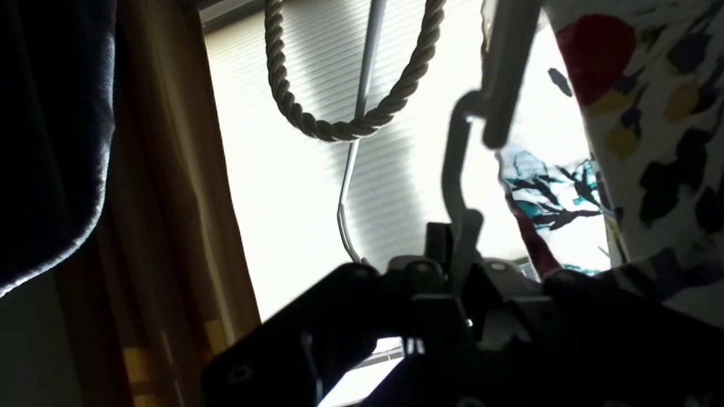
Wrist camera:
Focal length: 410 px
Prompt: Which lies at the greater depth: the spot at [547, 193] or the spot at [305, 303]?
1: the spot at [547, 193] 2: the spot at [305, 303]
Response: 1: the spot at [547, 193]

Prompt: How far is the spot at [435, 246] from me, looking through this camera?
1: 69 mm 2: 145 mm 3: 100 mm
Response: 2: 145 mm

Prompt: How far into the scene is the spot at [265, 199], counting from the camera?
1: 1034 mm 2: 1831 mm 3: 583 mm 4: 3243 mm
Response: 1: 1034 mm

